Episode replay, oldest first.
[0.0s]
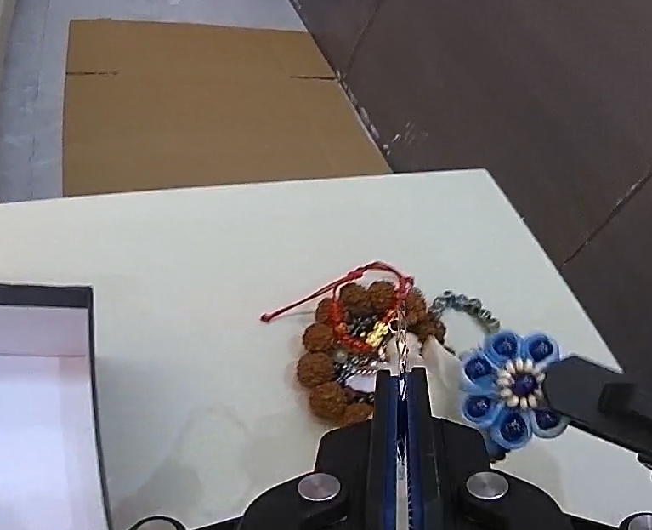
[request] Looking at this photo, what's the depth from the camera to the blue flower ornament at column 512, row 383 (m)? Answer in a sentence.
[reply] Relative to the camera, the blue flower ornament at column 512, row 383 sits at a depth of 0.154m.
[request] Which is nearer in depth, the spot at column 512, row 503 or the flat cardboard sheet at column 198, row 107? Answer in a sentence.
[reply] Between the spot at column 512, row 503 and the flat cardboard sheet at column 198, row 107, the one that comes first in depth is the spot at column 512, row 503.
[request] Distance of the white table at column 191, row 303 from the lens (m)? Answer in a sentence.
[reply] In this image, the depth of the white table at column 191, row 303 is roughly 0.282m.
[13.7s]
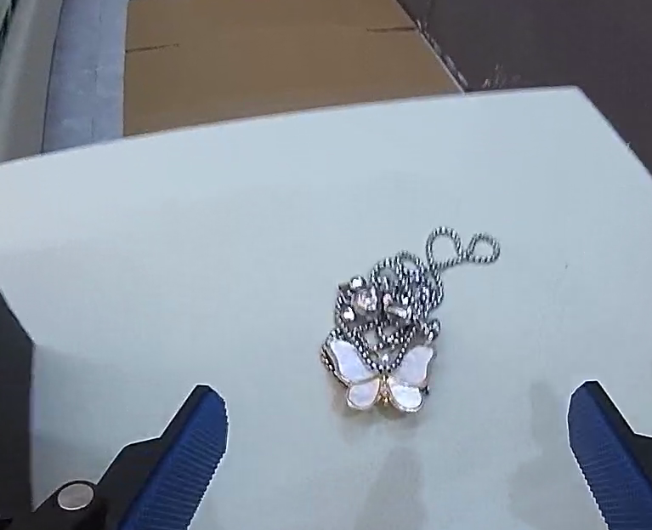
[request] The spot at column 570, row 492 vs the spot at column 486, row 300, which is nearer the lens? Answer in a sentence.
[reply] Between the spot at column 570, row 492 and the spot at column 486, row 300, the one closer to the camera is the spot at column 570, row 492.
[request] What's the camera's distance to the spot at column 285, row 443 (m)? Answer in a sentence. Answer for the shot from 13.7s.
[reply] The scene depth at the spot at column 285, row 443 is 0.178m.
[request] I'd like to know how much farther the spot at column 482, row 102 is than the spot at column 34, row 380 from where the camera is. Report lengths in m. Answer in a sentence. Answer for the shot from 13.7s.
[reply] Subtracting the depth of the spot at column 34, row 380 from that of the spot at column 482, row 102 gives 0.127m.
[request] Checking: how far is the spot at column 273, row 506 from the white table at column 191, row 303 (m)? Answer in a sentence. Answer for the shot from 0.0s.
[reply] The spot at column 273, row 506 and the white table at column 191, row 303 sit about 0.216m from each other.
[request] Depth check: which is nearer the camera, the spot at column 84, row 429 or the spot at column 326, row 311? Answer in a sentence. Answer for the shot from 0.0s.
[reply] When the spot at column 84, row 429 and the spot at column 326, row 311 are compared by distance to the camera, the closer is the spot at column 84, row 429.
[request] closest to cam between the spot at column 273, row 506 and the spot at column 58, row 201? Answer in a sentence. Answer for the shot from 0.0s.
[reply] Between the spot at column 273, row 506 and the spot at column 58, row 201, the one more in the foreground is the spot at column 273, row 506.
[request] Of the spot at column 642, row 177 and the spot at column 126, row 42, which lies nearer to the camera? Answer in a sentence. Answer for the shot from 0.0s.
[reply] Of the spot at column 642, row 177 and the spot at column 126, row 42, the shallower in depth is the spot at column 642, row 177.
